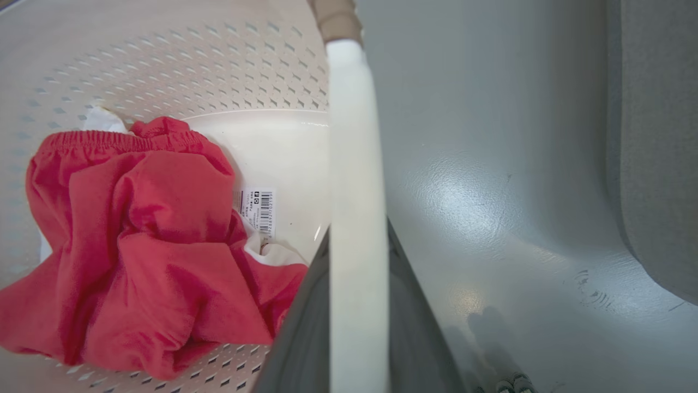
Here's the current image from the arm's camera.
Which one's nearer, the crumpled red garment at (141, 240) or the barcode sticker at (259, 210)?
crumpled red garment
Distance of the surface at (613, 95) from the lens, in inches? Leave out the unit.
6.9
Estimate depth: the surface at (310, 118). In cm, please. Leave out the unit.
21.9
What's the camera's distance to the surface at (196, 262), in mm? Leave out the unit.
155
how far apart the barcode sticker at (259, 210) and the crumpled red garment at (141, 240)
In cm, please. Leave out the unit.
9.2
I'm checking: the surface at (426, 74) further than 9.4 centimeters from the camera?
yes
